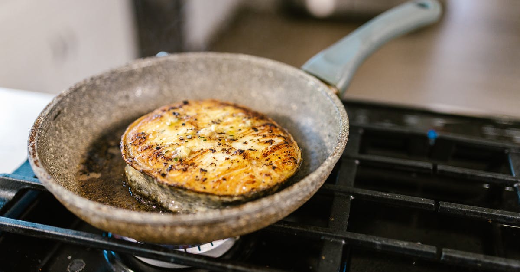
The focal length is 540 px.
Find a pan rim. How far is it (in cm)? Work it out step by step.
Location: (199, 216)
Edge pixels: (35, 172), (347, 132)
Apparent size = √((347 − 35)² + (172 − 132)²) = 315 px
Real size ≈ 19.2 cm
Distance = focal length × real size ÷ apparent size = 540 × 19.2 ÷ 315 = 32.9 cm
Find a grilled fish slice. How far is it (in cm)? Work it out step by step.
Location: (206, 155)
Edge pixels: (124, 155), (300, 154)
Apparent size = √((300 − 124)² + (155 − 154)²) = 176 px
Real size ≈ 13.1 cm
Distance = focal length × real size ÷ apparent size = 540 × 13.1 ÷ 176 = 40.2 cm
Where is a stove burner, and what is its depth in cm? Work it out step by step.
Location: (189, 248)
Edge pixels: (105, 259), (234, 244)
Apparent size = √((234 − 105)² + (259 − 244)²) = 130 px
Real size ≈ 9.4 cm
Distance = focal length × real size ÷ apparent size = 540 × 9.4 ÷ 130 = 39.0 cm
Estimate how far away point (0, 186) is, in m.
0.404
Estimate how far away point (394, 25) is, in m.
0.541
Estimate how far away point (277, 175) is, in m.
0.382
